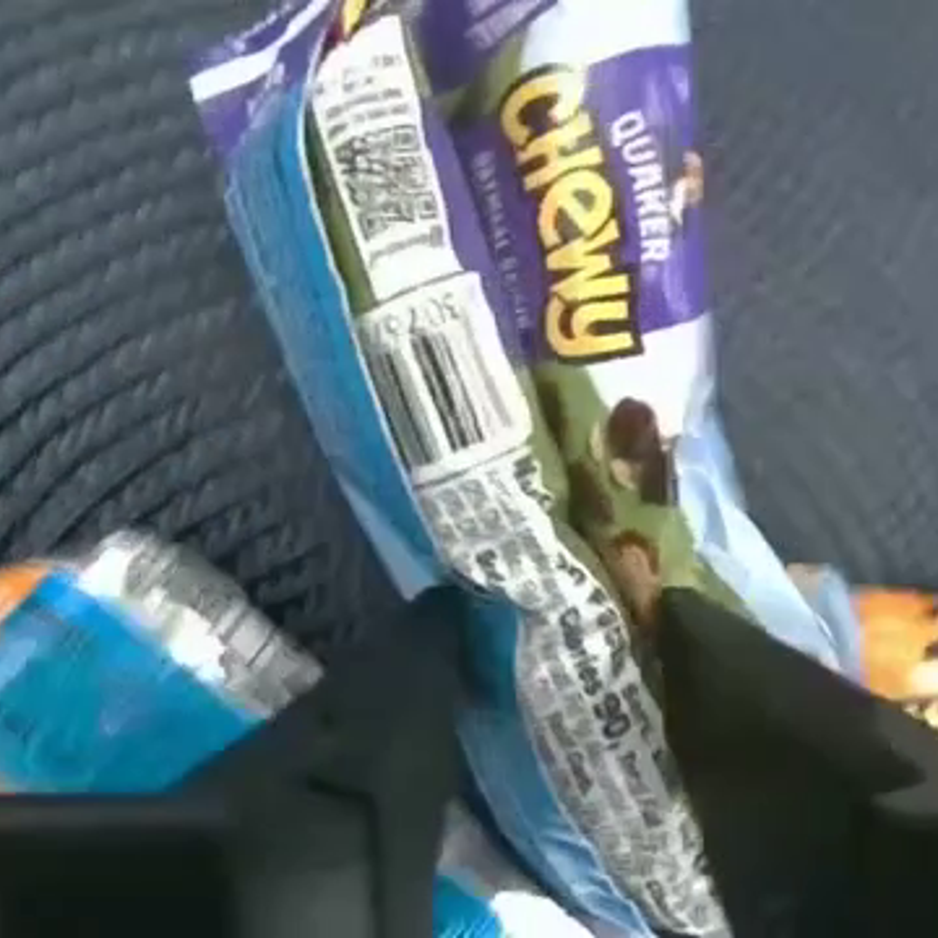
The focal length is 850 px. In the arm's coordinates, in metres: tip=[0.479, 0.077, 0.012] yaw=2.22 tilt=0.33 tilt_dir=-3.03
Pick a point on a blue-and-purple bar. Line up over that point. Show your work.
Blue-and-purple bar: pixel (527, 311)
Where the gripper would land: (557, 619)
Offset right in the image ≈ -0.007 m
Offset up in the image ≈ 0.038 m
Image right, in the arm's axes = (cos(yaw), sin(yaw)) = (cos(2.22), sin(2.22)) = (-0.605, 0.797)
Image up, in the arm's axes = (-sin(yaw), cos(yaw)) = (-0.797, -0.605)
Move = offset right × image right + offset up × image up = -0.007 × (-0.605, 0.797) + 0.038 × (-0.797, -0.605) = (-0.026, -0.029) m
New position = tip + move = (0.479, 0.077) + (-0.026, -0.029) = (0.453, 0.048) m
Distance to move = √((-0.026)² + (-0.029)²) = 0.039 m
Already lined up (within 0.02 m)? 0.039 ≥ 0.02, so no
